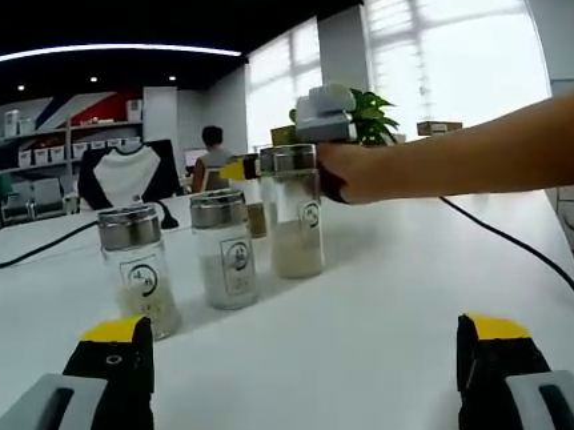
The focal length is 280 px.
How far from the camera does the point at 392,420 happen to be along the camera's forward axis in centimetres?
9.0

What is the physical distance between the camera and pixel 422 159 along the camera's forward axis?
0.783 feet

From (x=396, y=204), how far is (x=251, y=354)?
19.79 inches

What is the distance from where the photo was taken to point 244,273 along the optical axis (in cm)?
20.3

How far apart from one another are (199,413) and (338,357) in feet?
0.266

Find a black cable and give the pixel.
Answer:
[19, 258]

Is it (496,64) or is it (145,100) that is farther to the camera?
(145,100)

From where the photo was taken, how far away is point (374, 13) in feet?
7.244

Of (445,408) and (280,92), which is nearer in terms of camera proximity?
(445,408)

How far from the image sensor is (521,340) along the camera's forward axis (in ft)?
0.210

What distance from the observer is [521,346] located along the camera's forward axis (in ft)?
0.199

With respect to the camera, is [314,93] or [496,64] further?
[496,64]

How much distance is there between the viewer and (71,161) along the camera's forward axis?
11.253ft

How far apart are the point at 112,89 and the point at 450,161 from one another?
5.518 m

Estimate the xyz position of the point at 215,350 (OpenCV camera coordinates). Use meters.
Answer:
(-0.045, 0.083, 0.153)

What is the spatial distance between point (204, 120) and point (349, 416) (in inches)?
224.26

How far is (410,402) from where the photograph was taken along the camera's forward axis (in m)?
0.097

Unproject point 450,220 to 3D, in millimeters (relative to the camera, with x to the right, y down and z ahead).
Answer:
(261, 12, 393)
